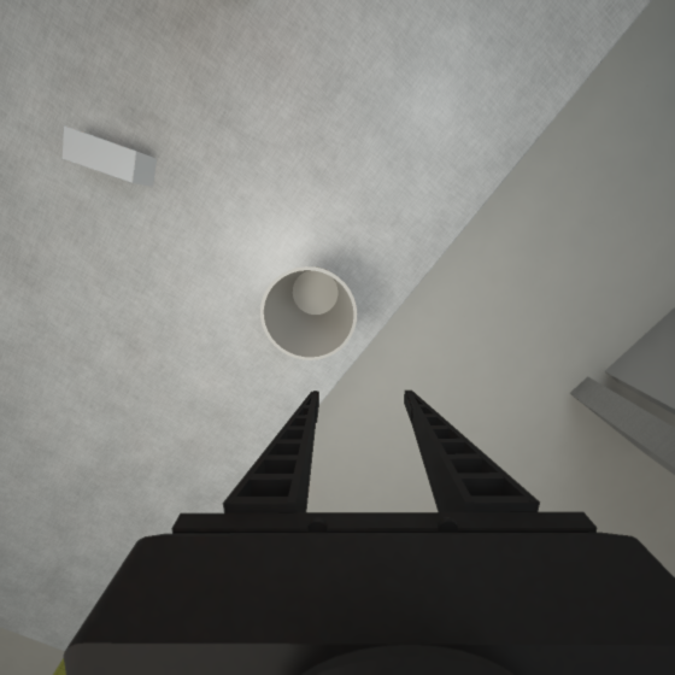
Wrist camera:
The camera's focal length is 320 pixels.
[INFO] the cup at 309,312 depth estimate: 41.2 cm
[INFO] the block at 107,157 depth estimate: 32.1 cm
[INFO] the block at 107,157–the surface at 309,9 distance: 24.6 cm
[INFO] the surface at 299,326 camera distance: 37.1 cm
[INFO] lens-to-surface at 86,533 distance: 53.5 cm
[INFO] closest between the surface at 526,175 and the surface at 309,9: The surface at 309,9
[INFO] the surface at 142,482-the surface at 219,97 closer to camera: The surface at 219,97
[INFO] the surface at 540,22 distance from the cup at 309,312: 38.1 cm
